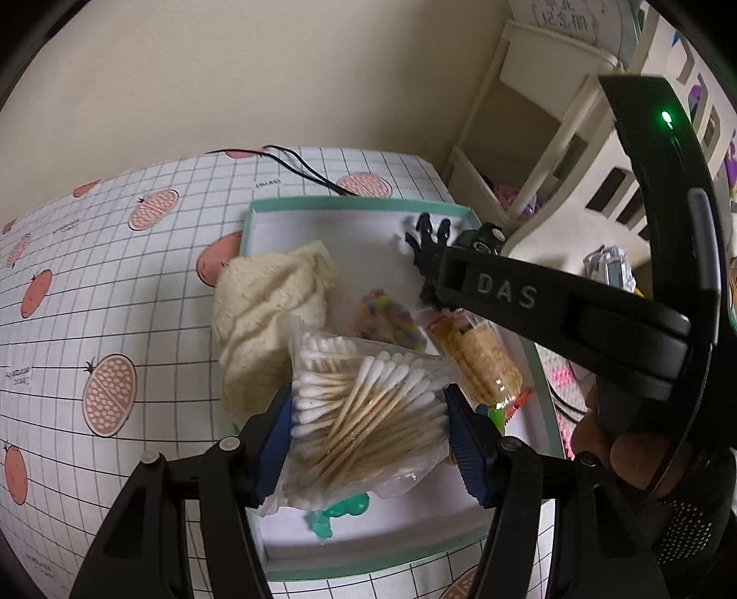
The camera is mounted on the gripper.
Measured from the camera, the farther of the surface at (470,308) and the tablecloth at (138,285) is the tablecloth at (138,285).
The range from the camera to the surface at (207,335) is 19.4 cm.
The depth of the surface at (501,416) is 17.0 cm.
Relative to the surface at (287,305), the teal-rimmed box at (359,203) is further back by 10.7 cm.
